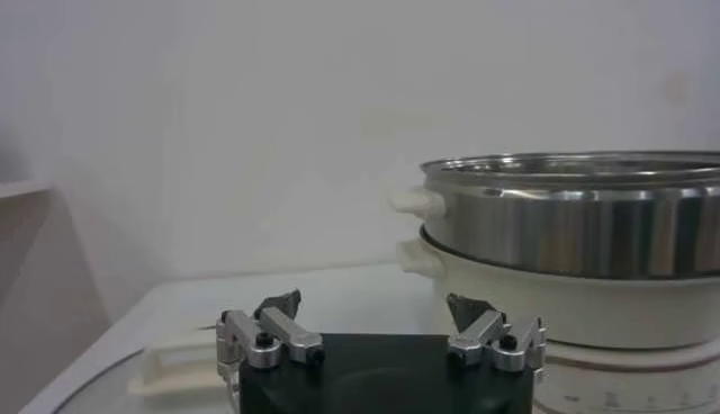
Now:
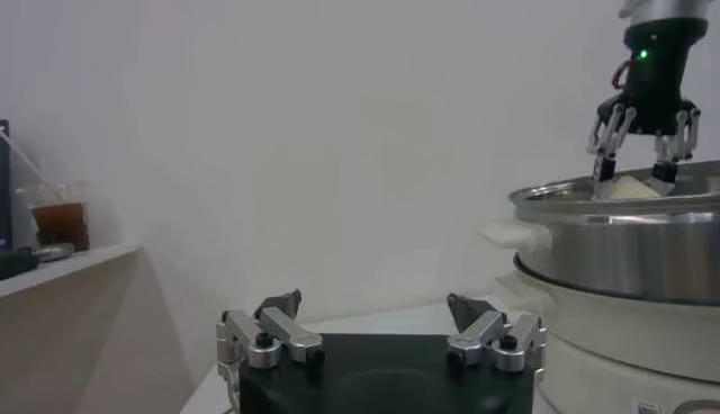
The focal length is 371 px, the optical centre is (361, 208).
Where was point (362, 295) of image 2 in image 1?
[292, 253]
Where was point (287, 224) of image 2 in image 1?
[218, 175]
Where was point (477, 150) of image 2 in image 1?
[418, 119]
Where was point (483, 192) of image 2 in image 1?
[419, 162]
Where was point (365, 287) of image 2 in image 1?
[294, 246]
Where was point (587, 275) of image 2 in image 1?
[477, 244]
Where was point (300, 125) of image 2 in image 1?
[238, 72]
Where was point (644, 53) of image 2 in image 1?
moved
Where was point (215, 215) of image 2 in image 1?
[140, 158]
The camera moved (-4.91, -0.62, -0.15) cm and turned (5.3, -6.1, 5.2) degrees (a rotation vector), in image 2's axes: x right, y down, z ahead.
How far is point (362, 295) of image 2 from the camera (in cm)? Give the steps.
Same point in image 1: (292, 253)
Lens distortion: small
Corrected for the turn = (292, 253) rotated by (-5.3, 6.1, -5.2) degrees = (337, 292)
Shift in x = 337 − 362 = -25 px
Pixels from centre = 337 − 361 = -24 px
Depth = (focal length × move right − pixels from centre × move ahead) ÷ shift = (371 × (-4.91) − (-24) × (-0.15)) ÷ (-25) = (-1821.61 − 3.6) ÷ (-25) = -1825.21 ÷ (-25) = 73.0 cm
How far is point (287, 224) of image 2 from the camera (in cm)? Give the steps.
Same point in image 1: (218, 175)
Lens distortion: small
Corrected for the turn = (218, 175) rotated by (-5.3, 6.1, -5.2) degrees = (261, 221)
Shift in x = 261 − 287 = -26 px
Pixels from centre = 261 − 361 = -100 px
Depth = (focal length × move right − pixels from centre × move ahead) ÷ shift = (371 × (-4.91) − (-100) × (-0.15)) ÷ (-26) = (-1821.61 − 15) ÷ (-26) = -1836.61 ÷ (-26) = 70.6 cm
